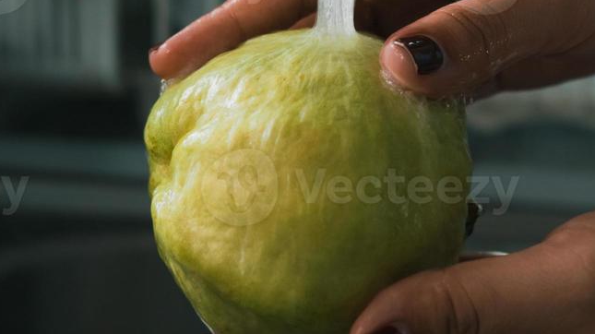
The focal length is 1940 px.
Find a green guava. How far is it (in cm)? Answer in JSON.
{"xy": [301, 191], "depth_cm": 53.0}
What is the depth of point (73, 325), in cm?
79.3
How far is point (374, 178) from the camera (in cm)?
53.4
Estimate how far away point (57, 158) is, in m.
0.86
